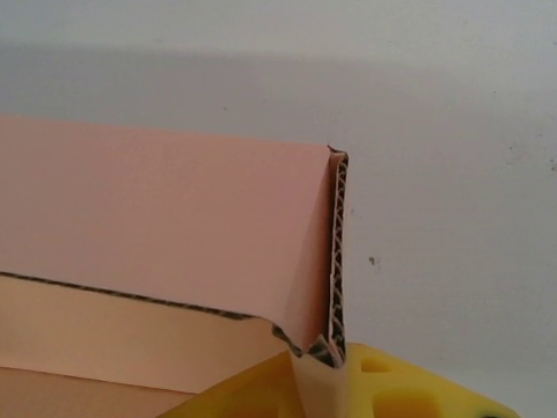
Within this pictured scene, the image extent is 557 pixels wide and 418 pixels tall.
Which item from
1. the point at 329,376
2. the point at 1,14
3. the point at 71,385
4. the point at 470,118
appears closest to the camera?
the point at 329,376

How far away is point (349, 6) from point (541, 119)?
96mm

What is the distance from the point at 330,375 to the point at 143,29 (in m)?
0.181

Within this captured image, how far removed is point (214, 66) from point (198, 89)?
0.013 m

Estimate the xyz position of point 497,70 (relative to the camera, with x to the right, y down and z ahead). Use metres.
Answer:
(0.094, -0.060, 0.186)

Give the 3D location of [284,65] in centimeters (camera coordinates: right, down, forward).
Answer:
(0.3, -6.1, 19.2)

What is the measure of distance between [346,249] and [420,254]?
2.8cm

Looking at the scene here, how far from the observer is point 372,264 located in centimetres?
16.7

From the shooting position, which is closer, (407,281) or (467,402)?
(467,402)

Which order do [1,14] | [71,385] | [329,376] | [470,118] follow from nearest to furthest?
[329,376] < [71,385] < [470,118] < [1,14]

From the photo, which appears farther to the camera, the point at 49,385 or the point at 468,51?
the point at 468,51

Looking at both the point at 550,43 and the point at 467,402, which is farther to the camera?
the point at 550,43

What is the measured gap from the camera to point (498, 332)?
157 millimetres

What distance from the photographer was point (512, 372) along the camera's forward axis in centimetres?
15.4

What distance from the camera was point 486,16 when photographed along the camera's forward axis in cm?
19.3

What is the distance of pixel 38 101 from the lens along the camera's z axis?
19.3cm

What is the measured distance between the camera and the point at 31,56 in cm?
19.9

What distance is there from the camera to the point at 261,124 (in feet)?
0.606

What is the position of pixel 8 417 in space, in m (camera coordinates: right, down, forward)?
(-0.087, 0.067, 0.154)

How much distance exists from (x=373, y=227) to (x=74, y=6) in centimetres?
16.3

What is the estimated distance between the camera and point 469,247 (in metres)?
0.166

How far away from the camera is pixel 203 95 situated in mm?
189

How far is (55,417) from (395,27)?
197 mm
